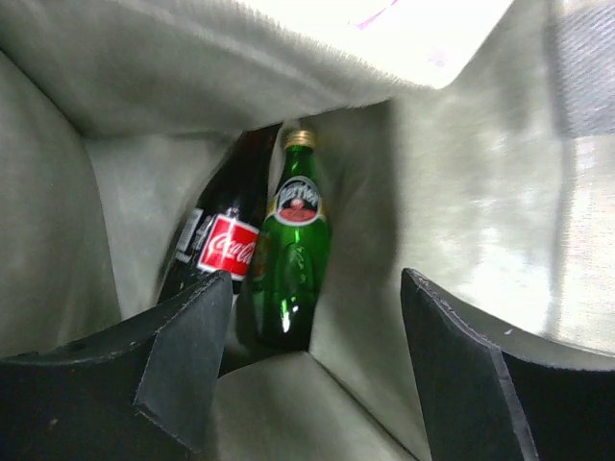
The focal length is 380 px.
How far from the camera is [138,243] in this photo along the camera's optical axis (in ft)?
1.065

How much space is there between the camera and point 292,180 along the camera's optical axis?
31.9cm

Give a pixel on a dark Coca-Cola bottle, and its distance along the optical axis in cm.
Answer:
(227,244), 30.2 cm

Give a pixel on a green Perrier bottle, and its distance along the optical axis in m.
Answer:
(287, 258), 0.301 m

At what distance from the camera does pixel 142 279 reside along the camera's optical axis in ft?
1.061

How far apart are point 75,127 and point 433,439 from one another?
0.938 ft

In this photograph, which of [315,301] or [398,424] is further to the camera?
[315,301]

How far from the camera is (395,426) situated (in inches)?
7.08

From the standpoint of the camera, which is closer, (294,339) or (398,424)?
(398,424)

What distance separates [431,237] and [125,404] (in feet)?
0.436

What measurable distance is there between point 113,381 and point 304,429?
0.158 m

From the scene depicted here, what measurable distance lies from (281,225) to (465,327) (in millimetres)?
229

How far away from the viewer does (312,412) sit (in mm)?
206

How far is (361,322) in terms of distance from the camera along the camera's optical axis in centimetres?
20.4

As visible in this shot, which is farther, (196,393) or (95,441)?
(196,393)

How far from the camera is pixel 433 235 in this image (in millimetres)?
165

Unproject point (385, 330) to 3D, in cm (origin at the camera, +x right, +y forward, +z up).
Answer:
(3.6, 18.3, -4.9)

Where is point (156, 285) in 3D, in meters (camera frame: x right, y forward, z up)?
(-0.137, 0.327, -0.048)

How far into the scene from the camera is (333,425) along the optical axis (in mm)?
195
